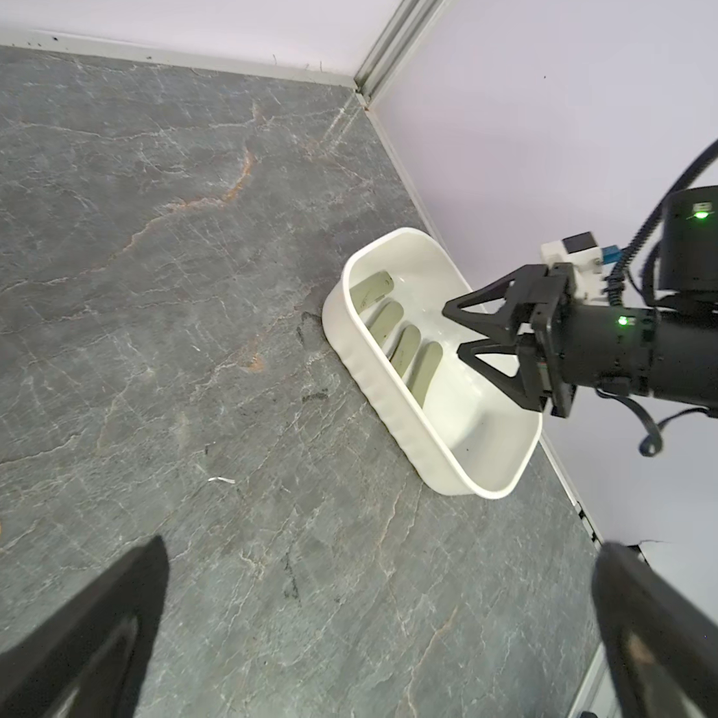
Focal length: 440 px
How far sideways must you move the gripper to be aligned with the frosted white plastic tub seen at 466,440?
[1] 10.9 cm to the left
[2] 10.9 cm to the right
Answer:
2
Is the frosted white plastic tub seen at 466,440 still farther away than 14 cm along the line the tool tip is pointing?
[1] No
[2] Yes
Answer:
2
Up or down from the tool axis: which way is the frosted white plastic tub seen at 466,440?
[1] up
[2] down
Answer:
2
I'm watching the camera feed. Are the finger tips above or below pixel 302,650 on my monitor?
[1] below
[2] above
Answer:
2
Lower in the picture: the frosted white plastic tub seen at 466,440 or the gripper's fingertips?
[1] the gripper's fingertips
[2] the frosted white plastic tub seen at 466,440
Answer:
1
